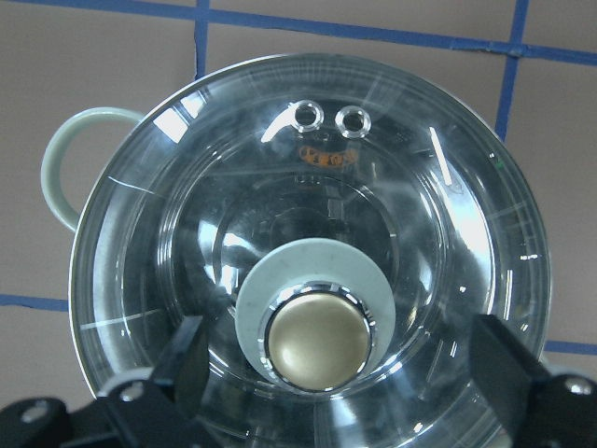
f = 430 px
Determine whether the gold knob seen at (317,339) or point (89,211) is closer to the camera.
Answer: The gold knob seen at (317,339).
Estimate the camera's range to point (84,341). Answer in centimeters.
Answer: 18.6 cm.
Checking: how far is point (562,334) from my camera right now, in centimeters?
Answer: 33.8 cm.
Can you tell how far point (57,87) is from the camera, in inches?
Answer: 12.3 in.
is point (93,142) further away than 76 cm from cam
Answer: No.
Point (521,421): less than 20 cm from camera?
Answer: Yes.
